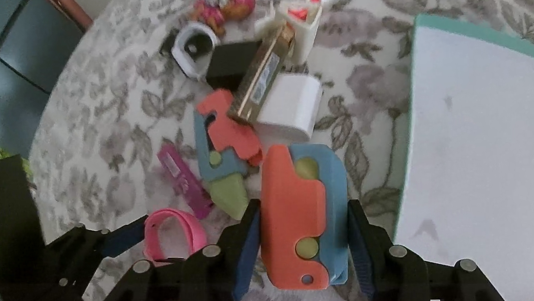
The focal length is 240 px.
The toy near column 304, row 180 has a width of 0.040 meters.
